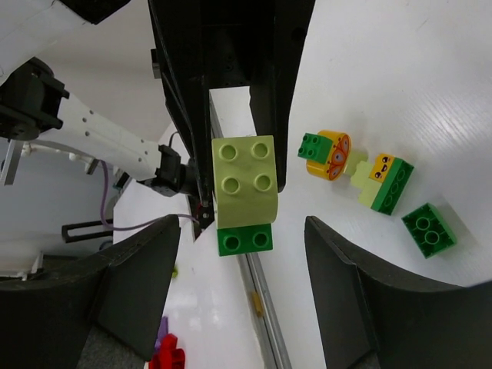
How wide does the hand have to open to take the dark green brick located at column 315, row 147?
Around 35mm across.
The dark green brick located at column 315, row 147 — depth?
The camera is 362mm from the dark green brick located at column 315, row 147.
